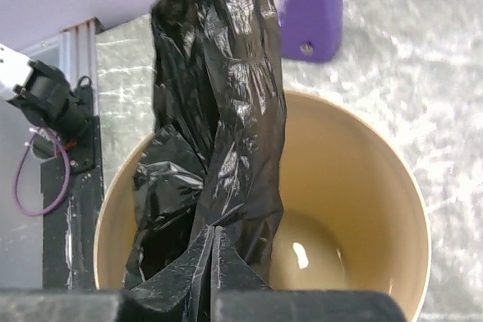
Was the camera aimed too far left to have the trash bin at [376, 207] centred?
yes
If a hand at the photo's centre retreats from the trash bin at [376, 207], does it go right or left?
left
